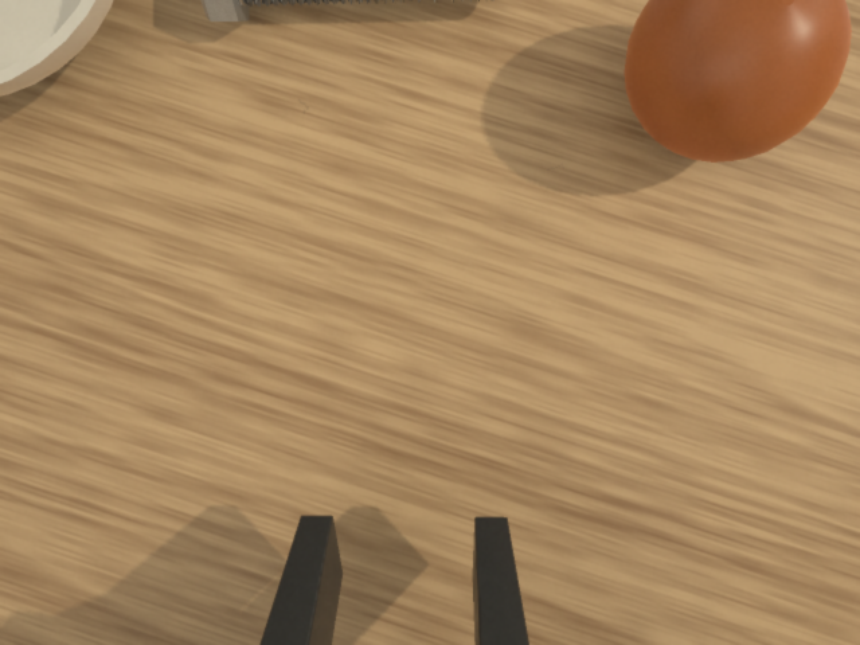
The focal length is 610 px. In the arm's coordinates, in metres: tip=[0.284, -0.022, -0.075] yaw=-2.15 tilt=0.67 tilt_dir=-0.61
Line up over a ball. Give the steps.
Ball: pixel (734, 71)
Where the gripper would land if it went straight down: (409, 519)
Offset right in the image ≈ 0.069 m
Offset up in the image ≈ 0.101 m
Image right, in the arm's axes = (cos(yaw), sin(yaw)) = (cos(-2.15), sin(-2.15)) = (-0.547, -0.837)
Image up, in the arm's axes = (-sin(yaw), cos(yaw)) = (0.837, -0.547)
Move = offset right × image right + offset up × image up = 0.069 × (-0.547, -0.837) + 0.101 × (0.837, -0.547) = (0.047, -0.113) m
Goal = tip + move = (0.284, -0.022) + (0.047, -0.113) = (0.331, -0.135) m
Distance to move = √(0.047² + (-0.113)²) = 0.122 m
Lined up already (within 0.02 m)? 0.122 ≥ 0.02, so no
